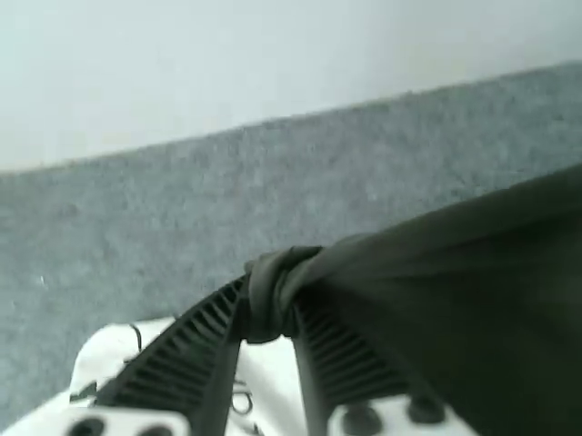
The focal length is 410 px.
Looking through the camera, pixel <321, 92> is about 12.1 inches away.
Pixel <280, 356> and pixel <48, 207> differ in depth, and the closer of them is pixel <280, 356>.
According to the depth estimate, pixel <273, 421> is 8.7 inches from the camera.
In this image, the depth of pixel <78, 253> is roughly 12.7 inches.
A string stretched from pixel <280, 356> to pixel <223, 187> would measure 5.6 inches.
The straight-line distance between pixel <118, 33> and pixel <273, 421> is 9.6 inches.
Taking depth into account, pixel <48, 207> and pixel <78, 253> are 2.7 inches apart.
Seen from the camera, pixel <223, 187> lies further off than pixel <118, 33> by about 2.7 inches.
